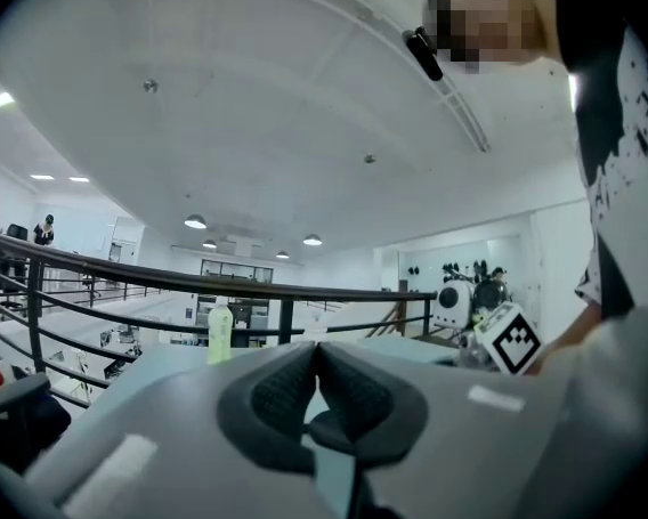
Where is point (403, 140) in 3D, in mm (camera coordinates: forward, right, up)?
(2619, 1471, 2158)

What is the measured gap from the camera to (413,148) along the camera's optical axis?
275.5cm

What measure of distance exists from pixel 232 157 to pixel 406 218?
13.260ft

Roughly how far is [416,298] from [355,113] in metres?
2.78

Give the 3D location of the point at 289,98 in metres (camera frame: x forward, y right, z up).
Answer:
(1.953, -0.490, 2.408)

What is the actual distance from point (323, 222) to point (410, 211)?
3231 millimetres

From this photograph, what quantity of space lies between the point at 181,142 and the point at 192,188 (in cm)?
173.4

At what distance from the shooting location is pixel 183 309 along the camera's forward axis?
6202 mm

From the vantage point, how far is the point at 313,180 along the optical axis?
3961 millimetres

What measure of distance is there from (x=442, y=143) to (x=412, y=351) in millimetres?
3603

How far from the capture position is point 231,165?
3.29 metres

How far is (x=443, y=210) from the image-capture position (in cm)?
293.2

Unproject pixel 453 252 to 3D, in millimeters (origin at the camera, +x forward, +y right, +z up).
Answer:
(4264, 3679, 183)

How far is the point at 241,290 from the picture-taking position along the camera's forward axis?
70.5 centimetres

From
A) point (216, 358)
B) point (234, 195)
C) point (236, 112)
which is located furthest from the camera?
point (234, 195)

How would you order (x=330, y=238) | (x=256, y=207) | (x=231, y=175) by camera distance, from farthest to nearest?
(x=330, y=238), (x=256, y=207), (x=231, y=175)

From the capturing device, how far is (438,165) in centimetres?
294.2

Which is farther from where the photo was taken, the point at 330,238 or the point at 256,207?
the point at 330,238

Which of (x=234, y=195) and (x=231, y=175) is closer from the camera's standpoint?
(x=231, y=175)

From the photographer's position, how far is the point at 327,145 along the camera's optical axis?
2.90 meters

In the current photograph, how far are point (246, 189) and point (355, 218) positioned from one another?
315.7 centimetres

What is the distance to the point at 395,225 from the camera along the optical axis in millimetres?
3823

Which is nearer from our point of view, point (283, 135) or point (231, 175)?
point (283, 135)
